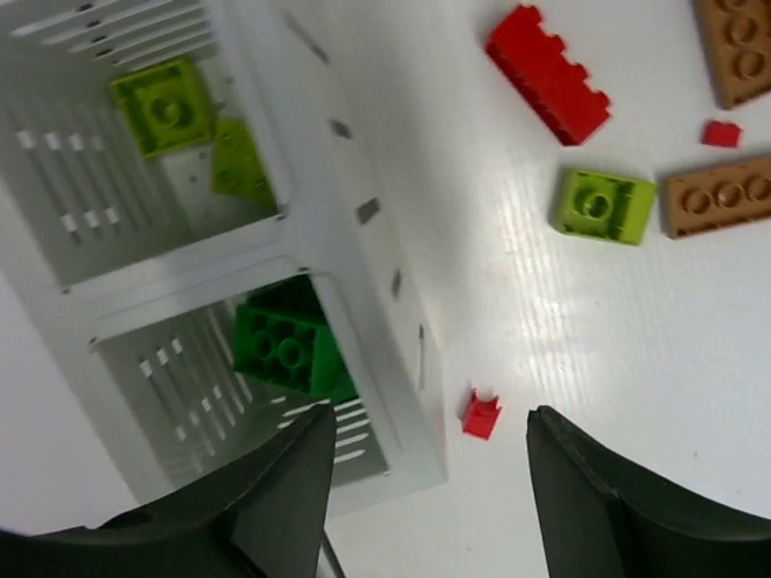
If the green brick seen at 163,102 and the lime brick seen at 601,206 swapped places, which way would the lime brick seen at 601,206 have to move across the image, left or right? Left.
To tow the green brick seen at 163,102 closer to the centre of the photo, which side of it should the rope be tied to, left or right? Right.
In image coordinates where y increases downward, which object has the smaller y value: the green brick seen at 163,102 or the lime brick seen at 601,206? The green brick.
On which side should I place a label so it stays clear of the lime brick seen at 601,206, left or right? Left.
